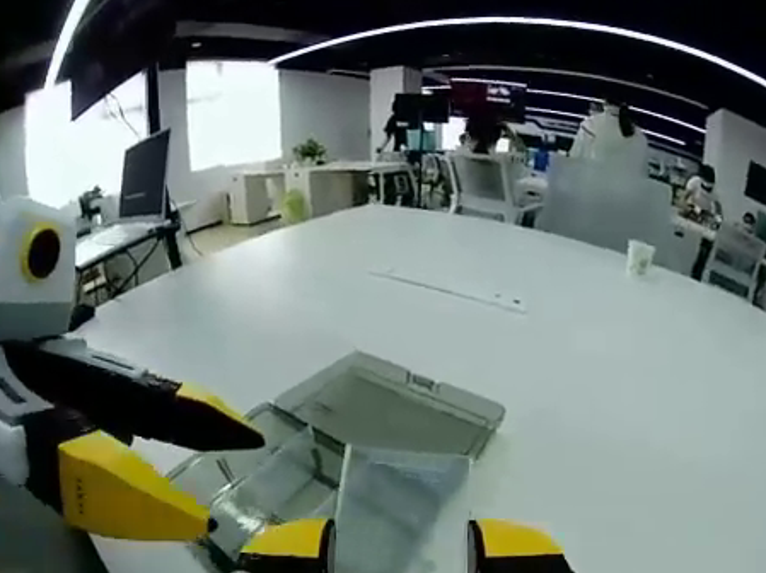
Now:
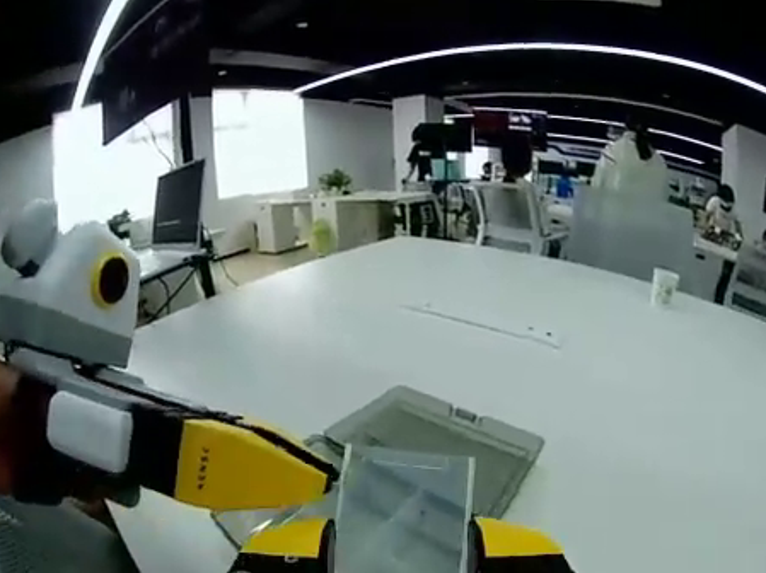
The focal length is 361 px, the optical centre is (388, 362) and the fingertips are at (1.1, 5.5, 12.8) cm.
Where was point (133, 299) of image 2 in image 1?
[68, 272]
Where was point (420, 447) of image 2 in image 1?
[373, 414]
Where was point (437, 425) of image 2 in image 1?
[393, 392]
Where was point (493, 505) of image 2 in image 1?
[450, 475]
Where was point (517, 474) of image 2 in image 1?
[476, 444]
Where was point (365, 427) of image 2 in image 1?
[317, 394]
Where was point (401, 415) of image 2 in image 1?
[356, 381]
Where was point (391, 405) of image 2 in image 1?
[346, 371]
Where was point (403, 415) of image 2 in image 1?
[358, 381]
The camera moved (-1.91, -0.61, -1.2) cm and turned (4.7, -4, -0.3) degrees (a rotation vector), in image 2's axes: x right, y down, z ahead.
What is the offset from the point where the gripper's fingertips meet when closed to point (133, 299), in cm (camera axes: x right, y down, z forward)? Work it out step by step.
Same point in image 1: (68, 272)
Lens distortion: too large to triangulate
Estimated depth ≈ 15.1 cm
Right of the camera ≈ -13.2 cm
Down from the camera ≈ -3.3 cm
From the fingertips = (right, down, depth) - fingertips = (-13.2, -3.3, 15.1) - (1.1, 5.5, 12.8) = (-14.3, -8.8, 2.3) cm
Between the fingers? no
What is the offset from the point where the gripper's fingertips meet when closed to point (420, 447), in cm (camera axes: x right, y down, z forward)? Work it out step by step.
Same point in image 1: (373, 414)
Lens distortion: small
With the camera's turn undone = (373, 414) rotated by (-4.7, 4, 0.3) degrees = (398, 445)
Shift in x = 398 - 420 = -22 px
Pixels from centre = 398 - 388 = 10 px
Depth = (focal length * move right - pixels from centre * move ahead) / shift = (361 * (-1.91) - 10 * (-1.2)) / (-22) = (-689.51 - (-12)) / (-22) = -677.51 / (-22) = 30.8 cm
Right of the camera ≈ 2.8 cm
Down from the camera ≈ 7.5 cm
From the fingertips = (right, down, depth) - fingertips = (2.8, 7.5, 30.8) - (1.1, 5.5, 12.8) = (1.7, 2.0, 18.0) cm
Between the fingers? no
